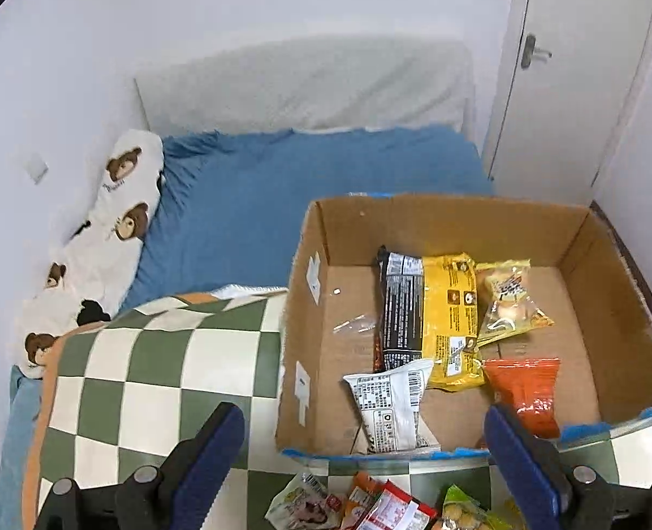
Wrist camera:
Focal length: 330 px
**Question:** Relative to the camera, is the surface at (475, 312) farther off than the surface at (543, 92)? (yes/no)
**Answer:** no

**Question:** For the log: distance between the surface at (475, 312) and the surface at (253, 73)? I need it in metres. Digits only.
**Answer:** 1.35

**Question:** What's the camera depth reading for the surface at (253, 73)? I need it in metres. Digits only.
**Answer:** 1.23

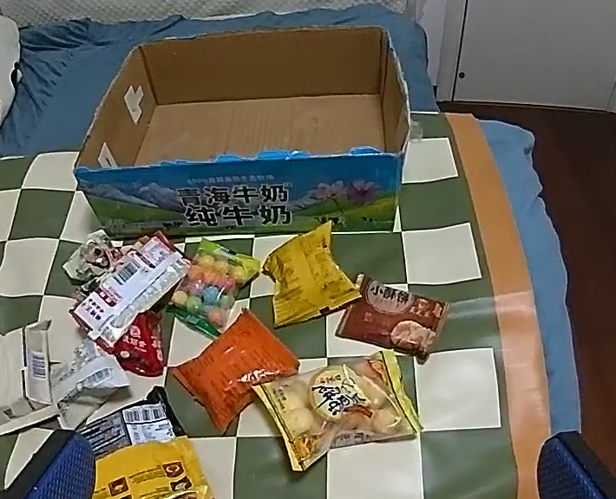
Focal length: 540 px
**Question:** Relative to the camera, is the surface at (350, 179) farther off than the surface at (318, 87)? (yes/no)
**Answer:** no

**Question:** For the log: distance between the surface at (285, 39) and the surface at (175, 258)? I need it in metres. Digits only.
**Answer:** 0.27

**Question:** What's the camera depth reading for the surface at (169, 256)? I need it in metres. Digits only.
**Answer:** 0.47

